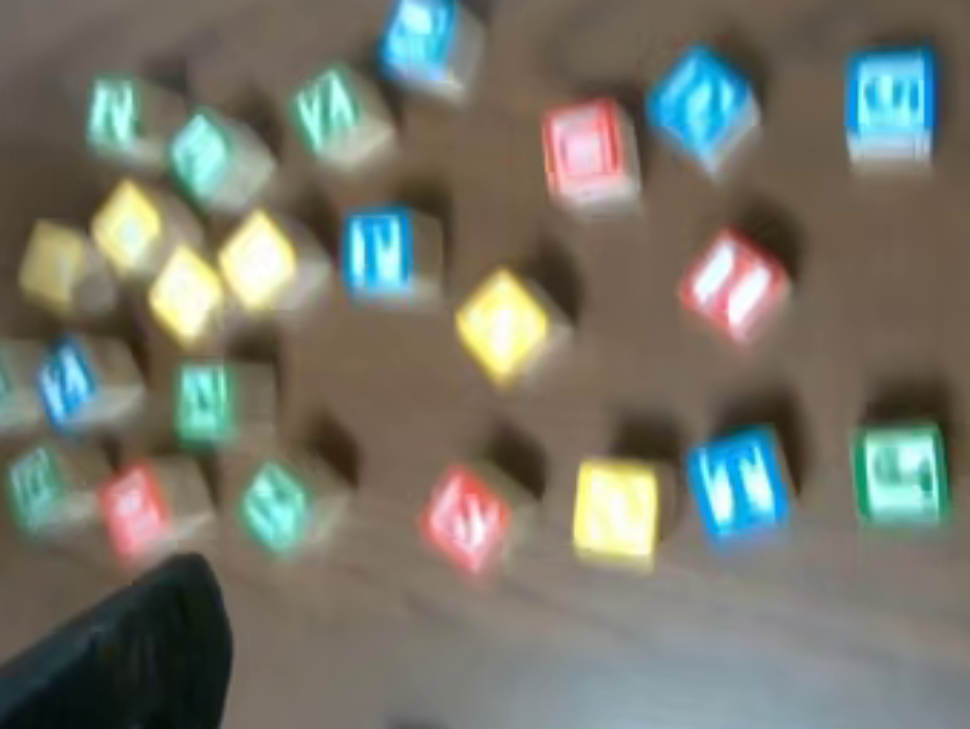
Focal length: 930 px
I'd like the distance from the camera to the green cube near [902, 474]. Give it in millimetres.
Answer: 314
For the green cube near [902, 474], what's the left/right correction for the gripper, in millimetres?
Answer: 92 right
